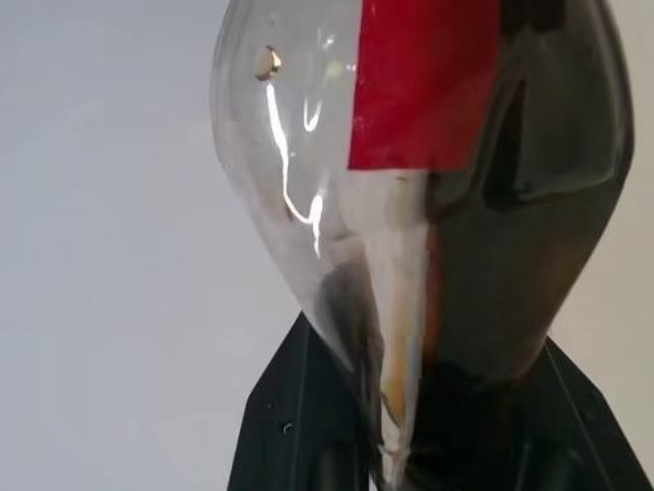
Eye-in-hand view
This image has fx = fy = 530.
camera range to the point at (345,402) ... 6.9 cm
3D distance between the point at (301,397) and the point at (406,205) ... 2.9 cm
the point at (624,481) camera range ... 5.9 cm
